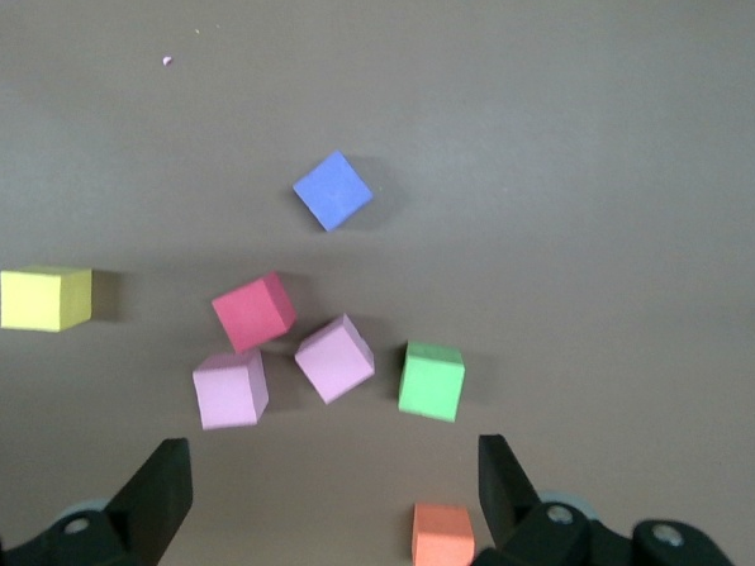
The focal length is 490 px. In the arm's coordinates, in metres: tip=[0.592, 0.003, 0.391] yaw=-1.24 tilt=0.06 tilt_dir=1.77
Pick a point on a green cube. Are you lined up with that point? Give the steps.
Green cube: pixel (433, 369)
Spot straight below the gripper: (374, 278)
Gap right in the image: about 0.063 m
Gap up in the image: about -0.087 m
Image right, in the arm's axes = (cos(yaw), sin(yaw)) = (cos(-1.24), sin(-1.24)) = (0.325, -0.946)
Image up, in the arm's axes = (-sin(yaw), cos(yaw)) = (0.946, 0.325)
Move = gap right * image right + gap up * image up = 0.063 * (0.325, -0.946) + (-0.087) * (0.946, 0.325) = (-0.062, -0.088) m
Target = tip + move = (0.592, 0.003) + (-0.062, -0.088) = (0.530, -0.085) m
Distance to move = sqrt((-0.062)^2 + (-0.088)^2) = 0.108 m
Lined up (within 0.02 m)? 0.108 >= 0.02, so no
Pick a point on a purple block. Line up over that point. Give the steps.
Purple block: pixel (231, 381)
Spot straight below the gripper: (374, 278)
Gap right in the image: about -0.147 m
Gap up in the image: about -0.099 m
Image right, in the arm's axes = (cos(yaw), sin(yaw)) = (cos(-1.24), sin(-1.24)) = (0.325, -0.946)
Image up, in the arm's axes = (-sin(yaw), cos(yaw)) = (0.946, 0.325)
Move = gap right * image right + gap up * image up = -0.147 * (0.325, -0.946) + (-0.099) * (0.946, 0.325) = (-0.141, 0.107) m
Target = tip + move = (0.592, 0.003) + (-0.141, 0.107) = (0.451, 0.110) m
Distance to move = sqrt((-0.141)^2 + 0.107^2) = 0.177 m
Lined up before moving (within 0.02 m)? 0.177 >= 0.02, so no
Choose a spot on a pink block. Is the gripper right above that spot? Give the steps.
Pink block: pixel (256, 313)
Spot straight below the gripper: (374, 278)
Gap right in the image: about -0.119 m
Gap up in the image: about -0.027 m
Image right, in the arm's axes = (cos(yaw), sin(yaw)) = (cos(-1.24), sin(-1.24)) = (0.325, -0.946)
Image up, in the arm's axes = (-sin(yaw), cos(yaw)) = (0.946, 0.325)
Move = gap right * image right + gap up * image up = -0.119 * (0.325, -0.946) + (-0.027) * (0.946, 0.325) = (-0.064, 0.104) m
Target = tip + move = (0.592, 0.003) + (-0.064, 0.104) = (0.528, 0.107) m
Distance to move = sqrt((-0.064)^2 + 0.104^2) = 0.122 m
Lined up (within 0.02 m)? 0.122 >= 0.02, so no
